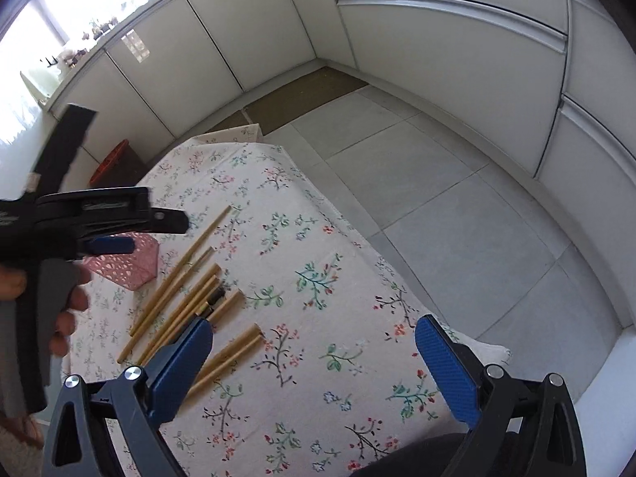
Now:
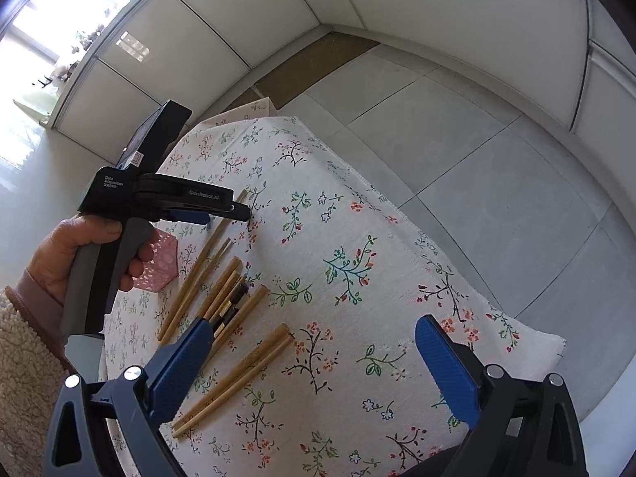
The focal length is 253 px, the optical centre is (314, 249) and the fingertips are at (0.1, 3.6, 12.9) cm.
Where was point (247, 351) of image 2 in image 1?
[219, 348]
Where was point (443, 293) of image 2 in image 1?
[396, 304]
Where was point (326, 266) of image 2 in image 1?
[297, 277]
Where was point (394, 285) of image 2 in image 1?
[355, 295]
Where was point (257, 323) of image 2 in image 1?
[230, 323]
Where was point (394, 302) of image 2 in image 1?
[354, 309]
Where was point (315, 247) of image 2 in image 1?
[289, 260]
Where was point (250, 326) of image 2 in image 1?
[224, 325]
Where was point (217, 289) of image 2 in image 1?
[195, 291]
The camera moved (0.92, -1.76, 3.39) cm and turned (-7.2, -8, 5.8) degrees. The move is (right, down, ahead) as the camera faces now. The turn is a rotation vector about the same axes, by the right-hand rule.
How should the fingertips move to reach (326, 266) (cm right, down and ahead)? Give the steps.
Same point in image 1: (297, 277)
Lens distortion: small
With the camera's turn undone = (297, 277) rotated by (7.2, 8, -5.8) degrees = (334, 245)
Disparity in y = 245 − 266 = -21 px
Pixels from centre = 245 − 249 = -4 px
Depth = (focal length × move down − pixels from centre × move ahead) ÷ disparity = (253 × (-1.76) − (-4) × 3.39) ÷ (-21) = (-445.28 − (-13.56)) ÷ (-21) = -431.72 ÷ (-21) = 20.6 cm
Right of the camera = (x − centre x) × depth ÷ focal length = (326 − 314) × 20.6 ÷ 253 = 1.0 cm
Down from the camera = (y − centre y) × depth ÷ focal length = (266 − 249) × 20.6 ÷ 253 = 1.4 cm
Offset = (right, down, depth) − fingertips = (1.0, 1.4, 20.6) − (0.1, 3.6, 12.9) = (0.9, -2.2, 7.7) cm
Would closing now pinch that exact spot? no
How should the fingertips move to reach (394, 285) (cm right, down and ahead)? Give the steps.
Same point in image 1: (355, 295)
Lens distortion: small
With the camera's turn undone = (355, 295) rotated by (7.2, 8, -5.8) degrees = (394, 257)
Disparity in y = 257 − 285 = -28 px
Pixels from centre = 257 − 249 = 8 px
Depth = (focal length × move down − pixels from centre × move ahead) ÷ disparity = (253 × (-1.76) − 8 × 3.39) ÷ (-28) = (-445.28 − 27.12) ÷ (-28) = -472.4 ÷ (-28) = 16.9 cm
Right of the camera ≈ 5.6 cm
Down from the camera ≈ 2.5 cm
Offset = (right, down, depth) − fingertips = (5.6, 2.5, 16.9) − (0.1, 3.6, 12.9) = (5.5, -1.1, 4.0) cm
Would closing now pinch that exact spot? no
